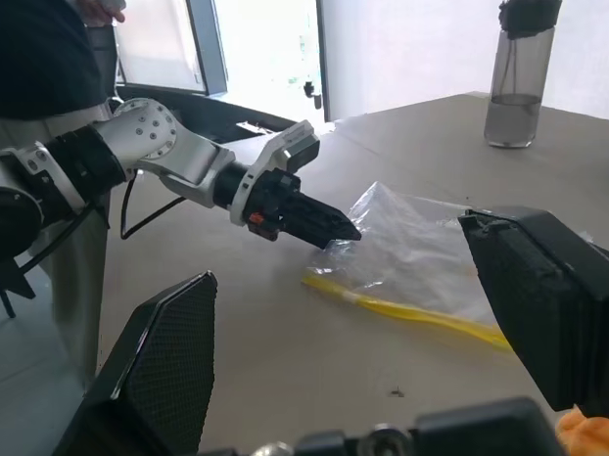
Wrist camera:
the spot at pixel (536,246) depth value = 7.2 cm
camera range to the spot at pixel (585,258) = 6.5 cm
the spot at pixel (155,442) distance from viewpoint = 6.5 cm
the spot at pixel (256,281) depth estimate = 33.0 cm
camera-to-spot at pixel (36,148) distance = 29.8 cm
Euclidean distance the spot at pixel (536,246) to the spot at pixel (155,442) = 7.6 cm
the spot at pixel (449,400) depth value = 23.1 cm
